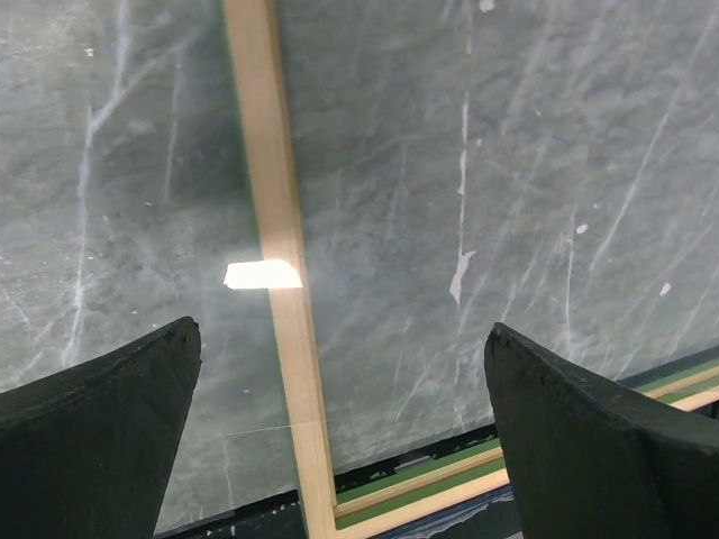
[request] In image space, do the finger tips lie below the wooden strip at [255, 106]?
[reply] yep
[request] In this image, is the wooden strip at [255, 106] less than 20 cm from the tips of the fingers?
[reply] yep
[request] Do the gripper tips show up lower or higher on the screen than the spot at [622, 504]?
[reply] higher
